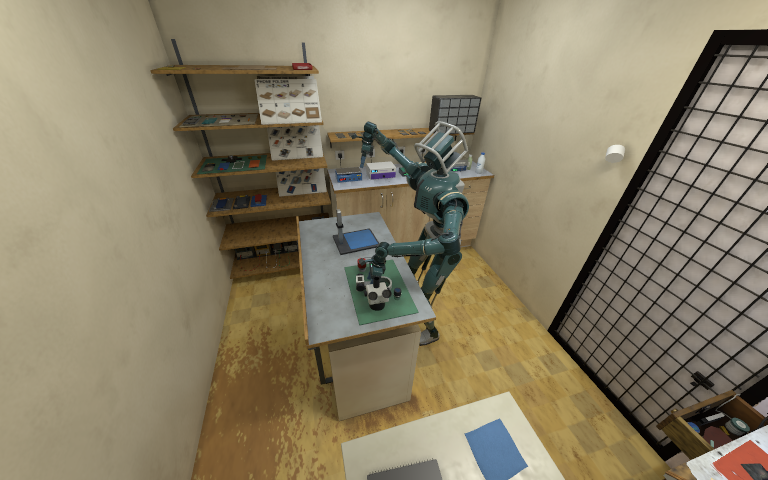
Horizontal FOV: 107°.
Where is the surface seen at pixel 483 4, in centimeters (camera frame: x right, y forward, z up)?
(81.4, 233.2, 192.5)

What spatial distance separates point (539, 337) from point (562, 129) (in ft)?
5.19

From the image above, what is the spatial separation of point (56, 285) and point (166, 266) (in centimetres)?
69.4

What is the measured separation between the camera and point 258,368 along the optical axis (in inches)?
79.68

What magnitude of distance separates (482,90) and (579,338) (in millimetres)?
2297

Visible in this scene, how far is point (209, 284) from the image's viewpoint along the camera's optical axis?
2150 mm

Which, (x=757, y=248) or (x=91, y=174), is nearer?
(x=91, y=174)

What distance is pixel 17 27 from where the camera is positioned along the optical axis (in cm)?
89.2

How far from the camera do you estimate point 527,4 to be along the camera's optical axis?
209.7 cm

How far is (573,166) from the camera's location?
1920mm

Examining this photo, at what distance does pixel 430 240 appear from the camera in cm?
121.9

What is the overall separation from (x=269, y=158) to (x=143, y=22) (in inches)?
41.04

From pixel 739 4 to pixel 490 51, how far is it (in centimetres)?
166.5

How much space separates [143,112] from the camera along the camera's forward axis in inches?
61.53

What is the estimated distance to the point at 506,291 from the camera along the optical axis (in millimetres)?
2715

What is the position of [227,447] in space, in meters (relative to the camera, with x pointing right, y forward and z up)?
(-0.895, 1.631, -1.187)

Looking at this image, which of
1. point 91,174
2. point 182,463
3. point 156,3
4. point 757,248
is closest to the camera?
point 91,174

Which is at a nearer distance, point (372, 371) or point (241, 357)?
point (372, 371)

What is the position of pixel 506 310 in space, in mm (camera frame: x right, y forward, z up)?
(1083, 2522, -623)

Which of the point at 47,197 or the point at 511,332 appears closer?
the point at 47,197

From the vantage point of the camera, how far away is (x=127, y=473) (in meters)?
1.08

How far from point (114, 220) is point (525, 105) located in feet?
8.75

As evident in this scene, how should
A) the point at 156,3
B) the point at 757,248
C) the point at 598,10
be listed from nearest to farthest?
1. the point at 757,248
2. the point at 598,10
3. the point at 156,3
